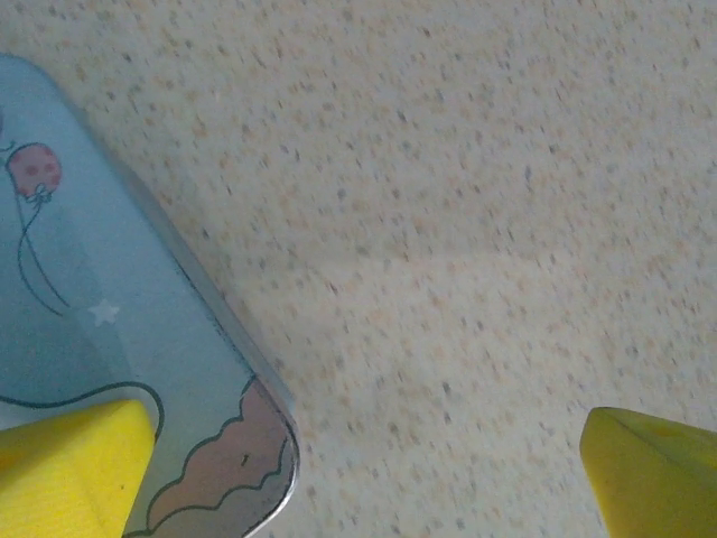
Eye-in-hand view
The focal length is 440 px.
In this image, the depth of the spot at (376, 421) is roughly 172mm.
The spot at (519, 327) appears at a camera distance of 186mm.
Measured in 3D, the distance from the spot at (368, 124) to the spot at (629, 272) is 136mm.
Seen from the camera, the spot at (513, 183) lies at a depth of 197mm.
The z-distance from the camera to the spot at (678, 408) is 188mm.
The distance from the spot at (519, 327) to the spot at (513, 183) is 65mm.
